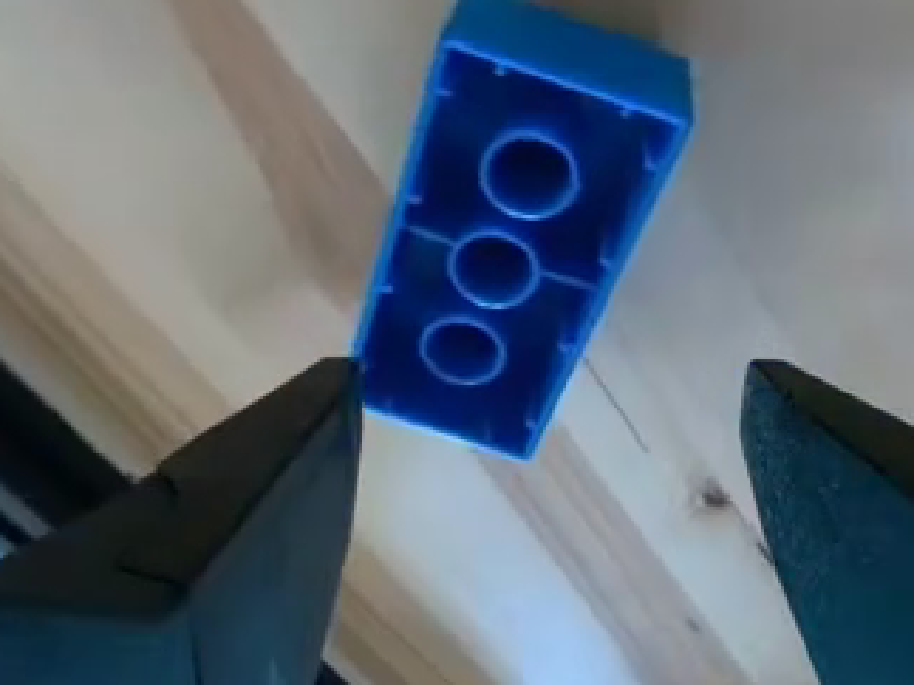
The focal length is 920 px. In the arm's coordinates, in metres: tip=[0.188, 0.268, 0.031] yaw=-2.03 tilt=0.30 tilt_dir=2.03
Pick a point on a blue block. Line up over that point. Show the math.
Blue block: pixel (556, 100)
Going straight down, the gripper lands at: (588, 296)
Error right in the image ≈ -0.005 m
Error up in the image ≈ 0.029 m
Image right, in the arm's axes = (cos(yaw), sin(yaw)) = (cos(-2.03), sin(-2.03)) = (-0.443, -0.896)
Image up, in the arm's axes = (-sin(yaw), cos(yaw)) = (0.896, -0.443)
Move = error right * image right + error up * image up = -0.005 * (-0.443, -0.896) + 0.029 * (0.896, -0.443) = (0.028, -0.008) m
Goal = tip + move = (0.188, 0.268) + (0.028, -0.008) = (0.216, 0.260) m
Length of the move = sqrt(0.028^2 + (-0.008)^2) = 0.029 m
Lined up before the move (within 0.02 m)? 0.029 >= 0.02, so no
